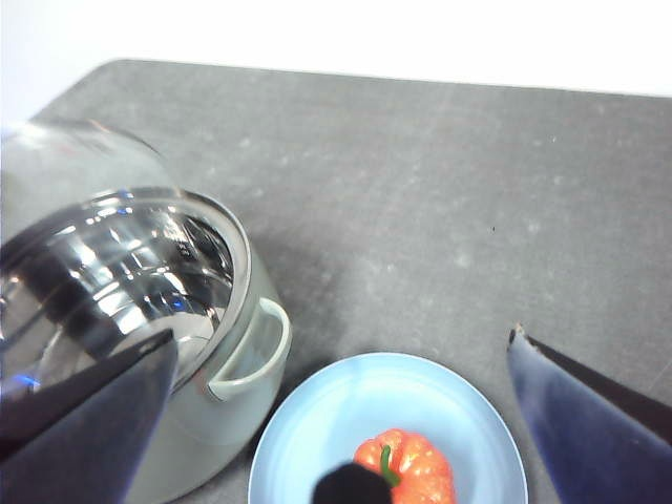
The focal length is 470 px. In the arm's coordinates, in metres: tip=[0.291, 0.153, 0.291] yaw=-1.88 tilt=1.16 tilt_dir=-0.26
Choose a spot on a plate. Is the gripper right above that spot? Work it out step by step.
Plate: at (368, 394)
Spot straight below the gripper: below the picture
Error right in the picture ≈ -0.004 m
Error up in the picture ≈ 0.123 m
Picture right, in the arm's axes = (cos(yaw), sin(yaw)) = (cos(-1.88), sin(-1.88)) = (-0.304, -0.953)
Picture up, in the arm's axes = (-sin(yaw), cos(yaw)) = (0.953, -0.304)
Move = error right × picture right + error up × picture up = -0.004 × (-0.304, -0.953) + 0.123 × (0.953, -0.304) = (0.118, -0.034) m
Target = tip + move = (0.291, 0.153) + (0.118, -0.034) = (0.409, 0.119) m
Length of the move = √(0.118² + (-0.034)²) = 0.123 m
Lined up (within 0.02 m)? 0.123 ≥ 0.02, so no
